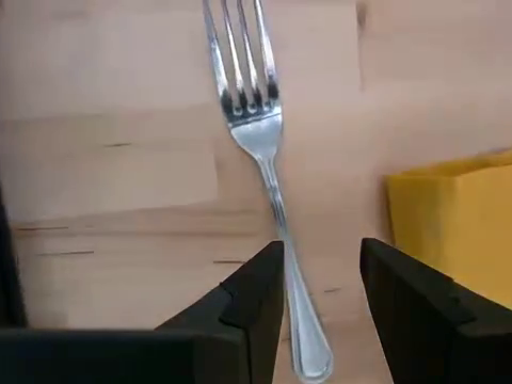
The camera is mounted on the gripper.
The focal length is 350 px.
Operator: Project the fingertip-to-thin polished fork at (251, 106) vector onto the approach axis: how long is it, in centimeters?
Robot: approximately 8.2cm
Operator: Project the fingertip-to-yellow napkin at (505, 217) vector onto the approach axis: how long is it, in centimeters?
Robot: approximately 5.7cm
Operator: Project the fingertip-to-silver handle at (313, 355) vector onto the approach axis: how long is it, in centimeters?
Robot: approximately 5.5cm
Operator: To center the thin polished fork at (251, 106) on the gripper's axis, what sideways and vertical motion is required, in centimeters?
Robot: left: 3.1cm and up: 3.8cm
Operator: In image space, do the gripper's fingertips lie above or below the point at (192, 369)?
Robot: above
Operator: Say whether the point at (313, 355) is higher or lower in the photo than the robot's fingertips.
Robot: lower
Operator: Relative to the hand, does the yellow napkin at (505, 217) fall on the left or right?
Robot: right
